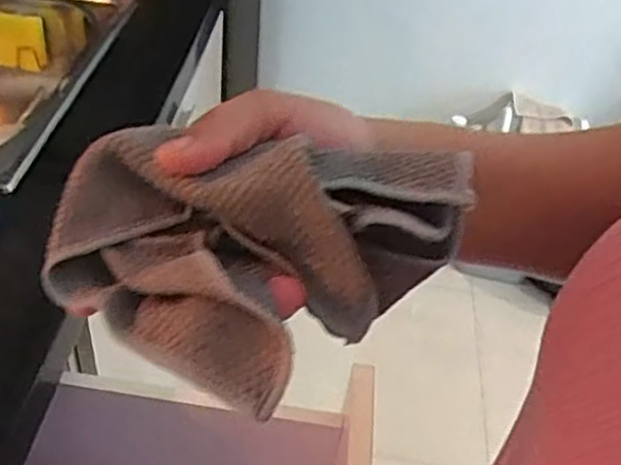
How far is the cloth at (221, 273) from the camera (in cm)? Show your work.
Opposite edges: (43, 257), (455, 257)
True size ~ 15.8 cm
Size in the image = 455 - 43 = 412 px
Focal length ~ 700 px
Depth = focal length * true size / size in the image = 700 * 15.8 / 412 = 26.8 cm
